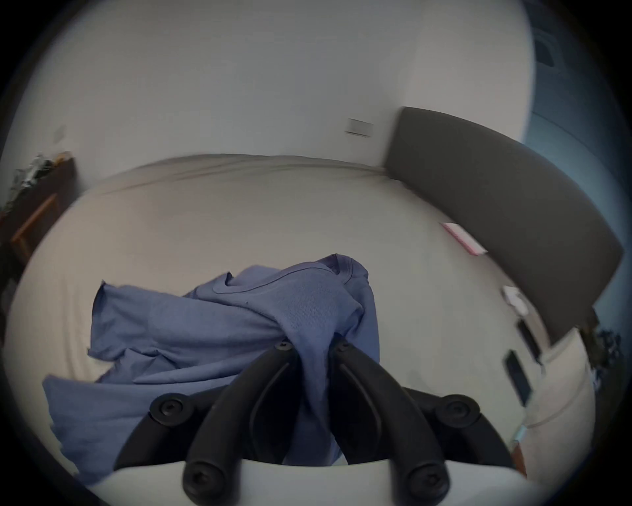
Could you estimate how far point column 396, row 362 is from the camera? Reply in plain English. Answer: Looking through the camera, point column 396, row 362 is about 0.243 m away.
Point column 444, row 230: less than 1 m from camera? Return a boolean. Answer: true
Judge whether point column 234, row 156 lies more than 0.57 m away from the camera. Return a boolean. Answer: true
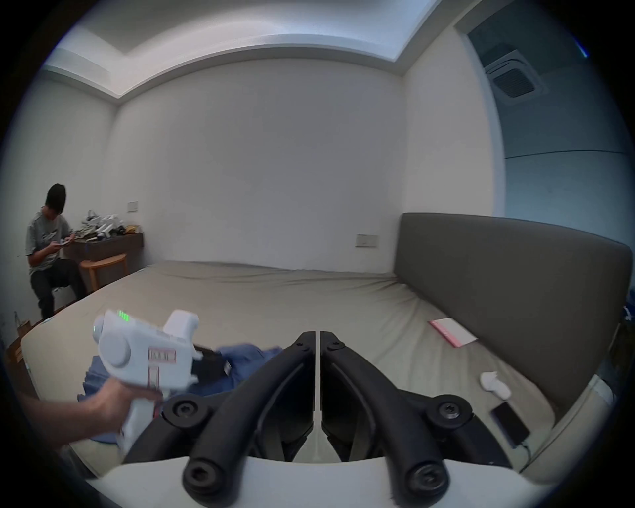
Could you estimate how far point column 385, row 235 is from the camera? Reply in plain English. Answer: Looking through the camera, point column 385, row 235 is about 1.404 m away.
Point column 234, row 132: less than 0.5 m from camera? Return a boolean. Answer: false
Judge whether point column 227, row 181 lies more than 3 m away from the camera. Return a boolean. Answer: false
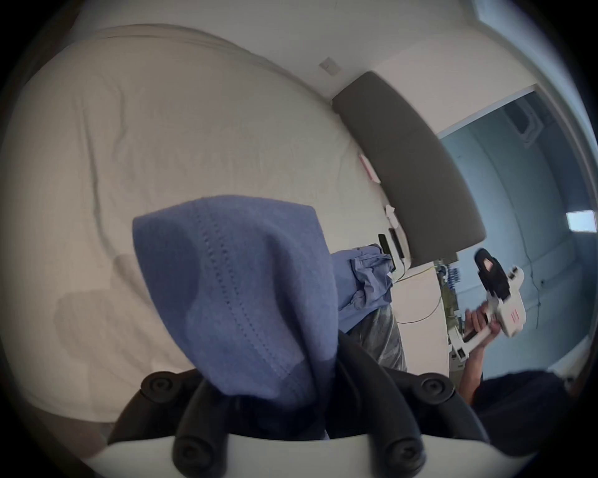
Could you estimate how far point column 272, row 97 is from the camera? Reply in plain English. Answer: Looking through the camera, point column 272, row 97 is about 0.525 m away.
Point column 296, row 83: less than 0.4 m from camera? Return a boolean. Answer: false
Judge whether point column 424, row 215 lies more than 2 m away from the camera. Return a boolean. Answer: false
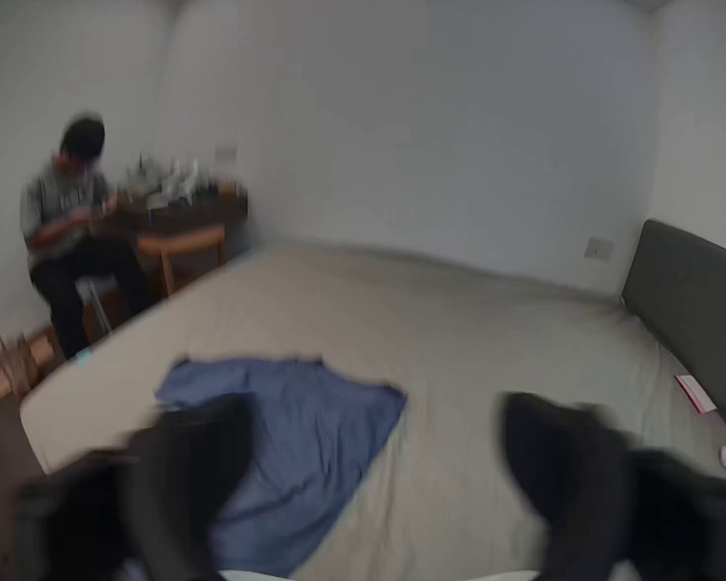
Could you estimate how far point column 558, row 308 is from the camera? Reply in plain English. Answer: Looking through the camera, point column 558, row 308 is about 1.012 m away.
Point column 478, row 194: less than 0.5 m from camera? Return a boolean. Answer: false
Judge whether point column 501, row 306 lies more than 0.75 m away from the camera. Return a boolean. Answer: true
